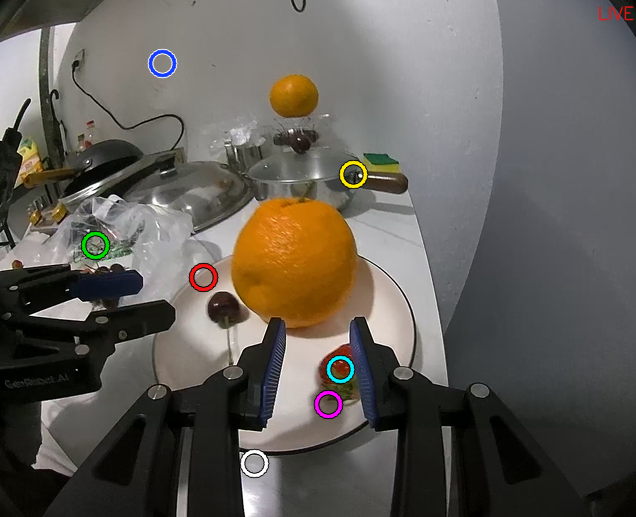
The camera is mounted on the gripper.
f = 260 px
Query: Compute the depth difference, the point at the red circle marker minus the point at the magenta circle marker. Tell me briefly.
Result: Something like 7.6 centimetres.
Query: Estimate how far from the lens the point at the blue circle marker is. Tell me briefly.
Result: The point at the blue circle marker sits about 50.0 centimetres away.
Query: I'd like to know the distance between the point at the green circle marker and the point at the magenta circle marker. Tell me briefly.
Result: roughly 42.8 centimetres
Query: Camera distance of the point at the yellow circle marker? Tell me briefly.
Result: Roughly 32.7 centimetres from the viewpoint.
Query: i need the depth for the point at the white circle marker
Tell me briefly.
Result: That's 11.6 centimetres.
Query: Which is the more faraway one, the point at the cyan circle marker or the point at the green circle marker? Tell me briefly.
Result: The point at the green circle marker lies farther out.
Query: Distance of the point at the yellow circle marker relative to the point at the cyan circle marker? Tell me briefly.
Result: About 26.1 centimetres.
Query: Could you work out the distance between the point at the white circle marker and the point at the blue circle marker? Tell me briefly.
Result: ~91.6 centimetres
